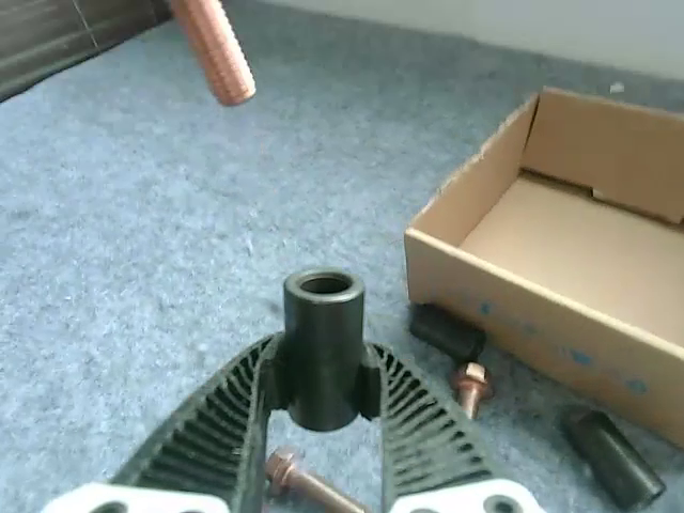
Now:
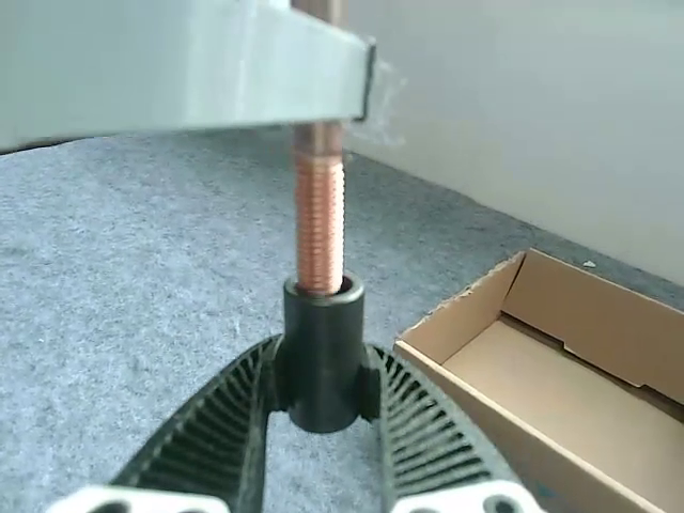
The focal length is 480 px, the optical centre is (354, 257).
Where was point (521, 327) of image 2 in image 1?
[544, 180]
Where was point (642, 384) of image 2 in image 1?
[682, 215]
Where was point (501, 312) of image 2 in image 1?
[521, 169]
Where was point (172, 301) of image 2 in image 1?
[182, 232]
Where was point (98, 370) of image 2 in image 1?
[127, 315]
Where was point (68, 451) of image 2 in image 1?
[118, 397]
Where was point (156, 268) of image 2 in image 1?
[158, 201]
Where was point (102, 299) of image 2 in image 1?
[114, 245]
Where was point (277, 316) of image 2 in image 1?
[287, 225]
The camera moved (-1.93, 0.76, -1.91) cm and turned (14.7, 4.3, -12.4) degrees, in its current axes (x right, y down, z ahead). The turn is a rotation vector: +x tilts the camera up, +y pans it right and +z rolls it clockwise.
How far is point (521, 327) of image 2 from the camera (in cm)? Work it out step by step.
In image 1: (544, 180)
Lens distortion: small
With the camera's turn undone = (544, 180) rotated by (-14.7, -4.3, 12.4) degrees = (503, 341)
Parallax in x = 503 - 521 = -18 px
Pixels from centre = 503 - 354 = 149 px
Depth = (focal length · move right - pixels from centre · move ahead) / parallax = (480 · (-1.93) - 149 · (-1.91)) / (-18) = (-926.4 - (-284.59)) / (-18) = -641.81 / (-18) = 35.7 cm
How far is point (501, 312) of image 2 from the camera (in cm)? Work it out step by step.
In image 1: (521, 169)
Lens distortion: small
With the camera's turn undone = (521, 169) rotated by (-14.7, -4.3, 12.4) degrees = (482, 326)
Parallax in x = 482 - 501 = -19 px
Pixels from centre = 482 - 354 = 128 px
Depth = (focal length · move right - pixels from centre · move ahead) / parallax = (480 · (-1.93) - 128 · (-1.91)) / (-19) = (-926.4 - (-244.48)) / (-19) = -681.92 / (-19) = 35.9 cm
